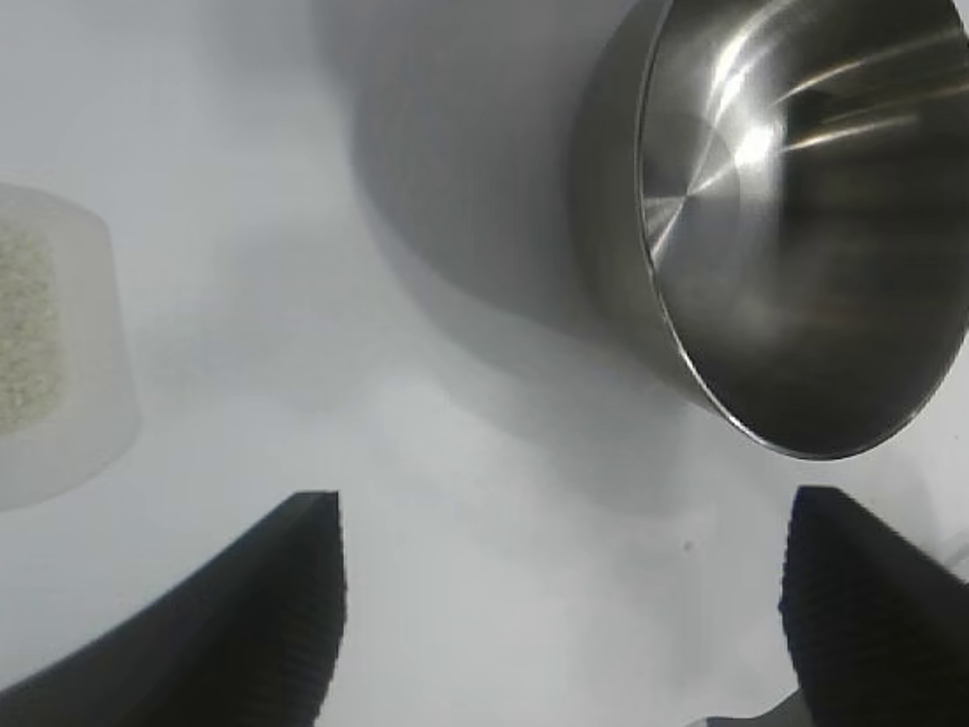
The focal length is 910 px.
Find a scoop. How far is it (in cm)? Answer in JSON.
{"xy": [53, 382], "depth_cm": 27.8}
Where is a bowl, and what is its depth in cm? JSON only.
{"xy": [811, 187], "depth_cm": 42.0}
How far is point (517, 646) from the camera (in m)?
0.391
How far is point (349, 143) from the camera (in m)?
0.330
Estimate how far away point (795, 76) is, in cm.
39.4
